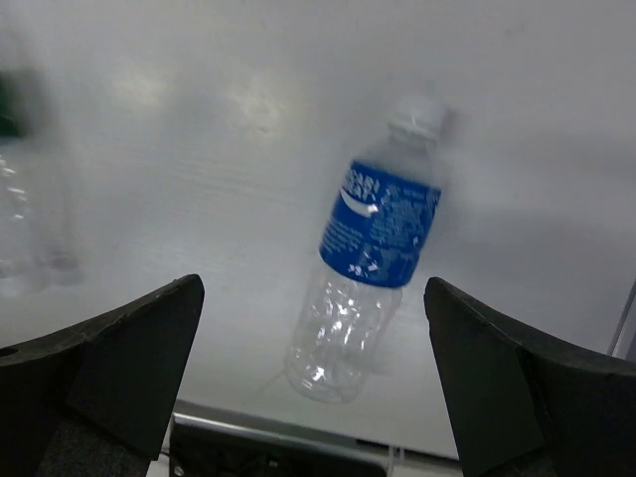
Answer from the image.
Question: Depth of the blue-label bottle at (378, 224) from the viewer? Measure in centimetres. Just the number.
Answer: 23.0

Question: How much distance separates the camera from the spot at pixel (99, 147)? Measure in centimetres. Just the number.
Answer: 30.6

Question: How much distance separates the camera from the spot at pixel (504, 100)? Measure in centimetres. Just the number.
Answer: 26.0

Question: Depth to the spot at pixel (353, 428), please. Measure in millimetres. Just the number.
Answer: 340

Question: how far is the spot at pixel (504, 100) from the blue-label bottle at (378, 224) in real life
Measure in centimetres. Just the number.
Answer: 12.6

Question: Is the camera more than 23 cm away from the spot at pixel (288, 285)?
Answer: yep

